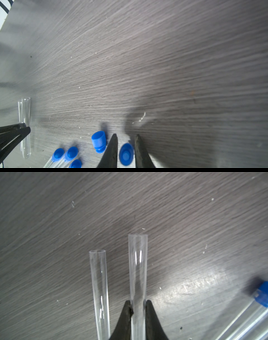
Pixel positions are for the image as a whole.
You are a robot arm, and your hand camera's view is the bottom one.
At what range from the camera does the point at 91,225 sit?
9.9cm

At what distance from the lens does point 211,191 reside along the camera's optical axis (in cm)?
8.4

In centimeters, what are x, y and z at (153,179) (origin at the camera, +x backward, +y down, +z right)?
(-8.6, -6.5, 1.7)

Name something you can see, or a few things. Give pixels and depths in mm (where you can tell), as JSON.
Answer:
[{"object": "clear tube", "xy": [137, 266]}, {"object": "table", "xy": [58, 230], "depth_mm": 103}]

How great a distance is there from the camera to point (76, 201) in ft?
0.32

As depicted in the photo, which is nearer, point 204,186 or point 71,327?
point 204,186

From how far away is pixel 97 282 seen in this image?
108 mm

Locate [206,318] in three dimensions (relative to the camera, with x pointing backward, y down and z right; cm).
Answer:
(-10.5, 6.8, 8.0)

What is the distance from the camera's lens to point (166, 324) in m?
0.11

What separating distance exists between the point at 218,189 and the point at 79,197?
0.13 metres

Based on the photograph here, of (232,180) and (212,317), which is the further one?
(212,317)

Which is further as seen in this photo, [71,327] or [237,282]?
[71,327]

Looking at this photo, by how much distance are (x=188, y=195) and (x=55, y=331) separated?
0.731 feet

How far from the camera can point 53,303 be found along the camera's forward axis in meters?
0.12

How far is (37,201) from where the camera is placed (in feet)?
0.33

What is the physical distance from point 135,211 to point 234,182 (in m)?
0.09

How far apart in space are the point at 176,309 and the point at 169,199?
10.9 centimetres

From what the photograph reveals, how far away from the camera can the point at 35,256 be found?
4.36 inches
